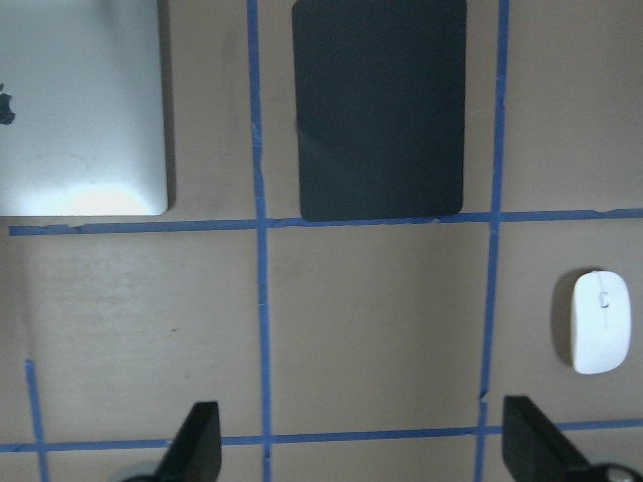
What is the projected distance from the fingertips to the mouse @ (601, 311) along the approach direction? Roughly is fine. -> 32 cm
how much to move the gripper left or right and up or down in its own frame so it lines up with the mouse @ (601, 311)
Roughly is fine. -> right 27 cm / down 5 cm
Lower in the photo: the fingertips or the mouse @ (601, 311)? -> the fingertips
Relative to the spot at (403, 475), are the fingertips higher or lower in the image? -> higher
